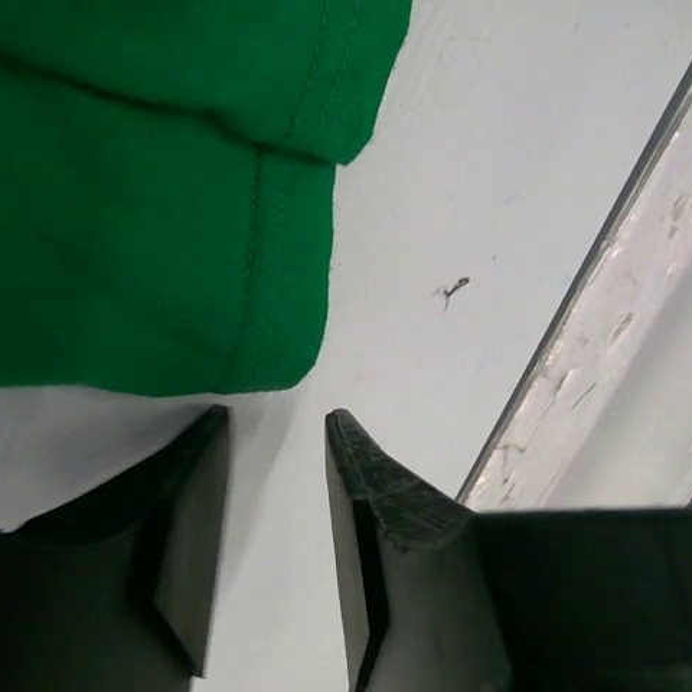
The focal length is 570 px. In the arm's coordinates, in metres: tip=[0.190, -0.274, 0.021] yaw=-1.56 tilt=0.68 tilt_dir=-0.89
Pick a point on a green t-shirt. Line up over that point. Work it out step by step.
Green t-shirt: at (82, 188)
Where the gripper would land: (248, 388)
Offset right in the image ≈ -0.039 m
Offset up in the image ≈ 0.064 m
Image right, in the arm's axes = (cos(yaw), sin(yaw)) = (cos(-1.56), sin(-1.56)) = (0.011, -1.000)
Image up, in the arm's axes = (-sin(yaw), cos(yaw)) = (1.000, 0.011)
Move = offset right * image right + offset up * image up = -0.039 * (0.011, -1.000) + 0.064 * (1.000, 0.011) = (0.064, 0.040) m
Target = tip + move = (0.190, -0.274) + (0.064, 0.040) = (0.254, -0.234) m
Distance to move = sqrt(0.064^2 + 0.040^2) = 0.075 m
Lined up to begin with (within 0.02 m)? 0.075 >= 0.02, so no
